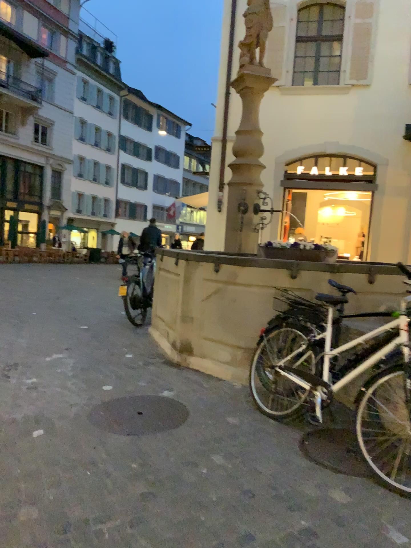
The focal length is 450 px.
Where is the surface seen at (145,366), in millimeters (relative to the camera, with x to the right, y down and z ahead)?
(-563, 934, 4332)

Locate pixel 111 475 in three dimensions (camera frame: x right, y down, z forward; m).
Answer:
(-0.49, 1.10, 2.41)

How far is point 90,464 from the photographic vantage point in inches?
99.0

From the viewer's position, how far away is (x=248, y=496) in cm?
227

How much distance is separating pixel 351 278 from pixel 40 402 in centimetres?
270

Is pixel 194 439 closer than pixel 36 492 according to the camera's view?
No

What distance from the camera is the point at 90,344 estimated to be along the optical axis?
4.99m

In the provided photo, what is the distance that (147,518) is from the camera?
2.07 m

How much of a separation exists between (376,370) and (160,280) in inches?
100

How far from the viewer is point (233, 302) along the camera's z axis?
4102 millimetres

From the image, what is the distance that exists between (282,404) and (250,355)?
715mm

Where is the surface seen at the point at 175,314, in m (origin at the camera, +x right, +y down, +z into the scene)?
(-0.29, 0.47, 4.54)

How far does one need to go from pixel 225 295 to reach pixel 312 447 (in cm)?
169

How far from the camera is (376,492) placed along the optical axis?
234 cm

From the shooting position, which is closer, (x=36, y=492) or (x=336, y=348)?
(x=36, y=492)

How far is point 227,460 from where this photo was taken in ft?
8.55

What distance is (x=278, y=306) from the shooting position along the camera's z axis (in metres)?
3.81

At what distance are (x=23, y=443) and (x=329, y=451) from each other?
6.07ft

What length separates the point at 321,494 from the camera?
2299 mm

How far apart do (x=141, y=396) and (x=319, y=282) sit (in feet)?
5.72
